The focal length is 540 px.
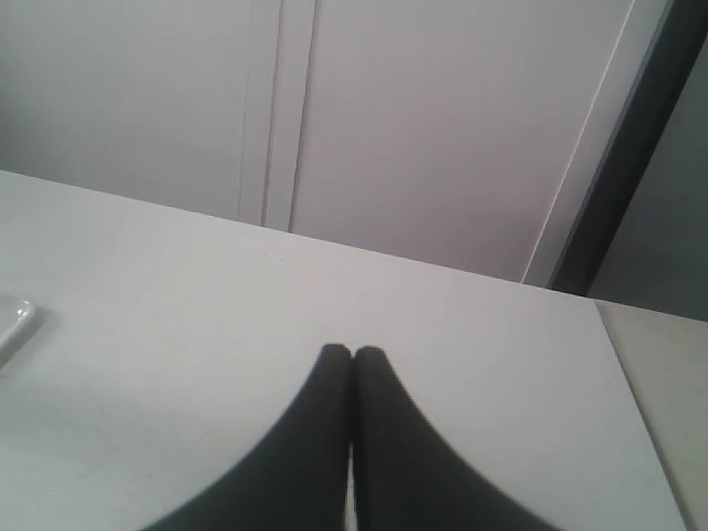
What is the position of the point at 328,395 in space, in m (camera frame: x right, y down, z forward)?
(-0.004, 0.026, 0.092)

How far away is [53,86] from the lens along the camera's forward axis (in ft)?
3.460

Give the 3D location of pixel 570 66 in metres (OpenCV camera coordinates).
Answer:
(0.347, -0.278, 0.876)

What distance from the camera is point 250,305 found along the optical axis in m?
0.614

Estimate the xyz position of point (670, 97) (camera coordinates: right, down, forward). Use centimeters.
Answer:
(48.7, -21.9, 84.2)

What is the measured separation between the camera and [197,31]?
953 mm

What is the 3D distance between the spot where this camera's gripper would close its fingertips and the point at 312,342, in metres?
0.463

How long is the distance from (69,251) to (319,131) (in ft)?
1.607

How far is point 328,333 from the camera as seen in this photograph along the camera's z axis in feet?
1.937

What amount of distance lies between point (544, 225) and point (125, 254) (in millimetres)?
716

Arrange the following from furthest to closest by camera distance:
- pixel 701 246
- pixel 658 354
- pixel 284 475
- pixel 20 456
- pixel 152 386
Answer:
pixel 701 246
pixel 658 354
pixel 152 386
pixel 20 456
pixel 284 475

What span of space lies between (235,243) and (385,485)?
0.671 meters

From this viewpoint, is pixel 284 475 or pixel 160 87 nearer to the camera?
pixel 284 475

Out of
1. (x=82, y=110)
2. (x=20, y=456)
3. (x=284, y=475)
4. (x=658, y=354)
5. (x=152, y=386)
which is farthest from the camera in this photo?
(x=82, y=110)

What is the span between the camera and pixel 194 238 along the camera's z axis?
0.721 m

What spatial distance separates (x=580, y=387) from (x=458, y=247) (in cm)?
51.5

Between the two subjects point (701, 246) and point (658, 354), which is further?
point (701, 246)

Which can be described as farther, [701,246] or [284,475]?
[701,246]

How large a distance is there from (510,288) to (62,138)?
3.028 ft

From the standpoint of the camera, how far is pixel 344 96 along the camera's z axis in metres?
0.963

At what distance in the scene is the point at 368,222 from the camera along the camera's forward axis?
1073mm

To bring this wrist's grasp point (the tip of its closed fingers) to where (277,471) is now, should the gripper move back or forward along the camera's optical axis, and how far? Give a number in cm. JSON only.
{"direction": "back", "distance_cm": 5.0}

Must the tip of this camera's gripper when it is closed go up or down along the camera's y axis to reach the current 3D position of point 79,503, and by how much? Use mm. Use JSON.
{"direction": "down", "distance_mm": 158}

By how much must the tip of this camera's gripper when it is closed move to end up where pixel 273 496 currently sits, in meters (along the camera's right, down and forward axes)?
(-0.009, -0.002, -0.056)

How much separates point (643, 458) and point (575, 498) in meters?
0.092

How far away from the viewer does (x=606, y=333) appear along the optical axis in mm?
657

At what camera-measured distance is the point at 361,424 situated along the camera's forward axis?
0.296ft
